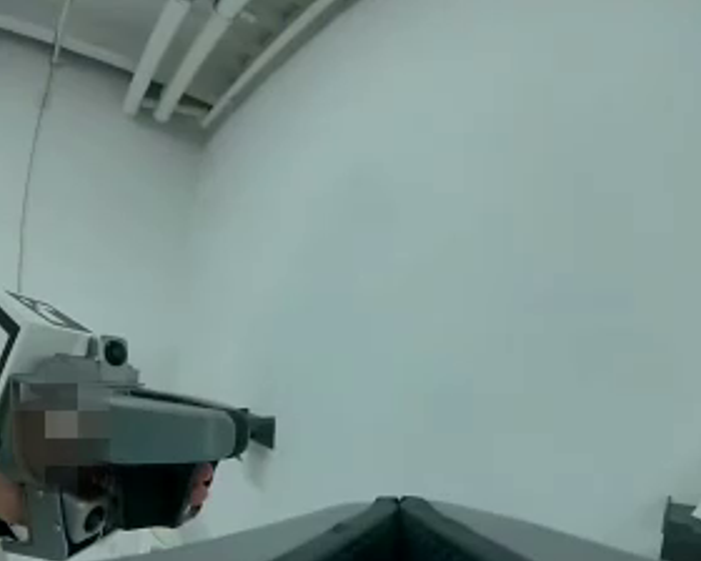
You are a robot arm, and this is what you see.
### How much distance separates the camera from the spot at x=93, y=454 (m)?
0.155 metres.

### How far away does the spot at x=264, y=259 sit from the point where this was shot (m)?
1.267 metres.

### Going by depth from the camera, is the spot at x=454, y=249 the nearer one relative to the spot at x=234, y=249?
Yes.

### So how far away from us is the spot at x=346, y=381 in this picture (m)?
0.831 metres.

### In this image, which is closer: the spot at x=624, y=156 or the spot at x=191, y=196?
The spot at x=624, y=156.

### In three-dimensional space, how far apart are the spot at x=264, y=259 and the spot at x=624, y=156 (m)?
1.064 metres.

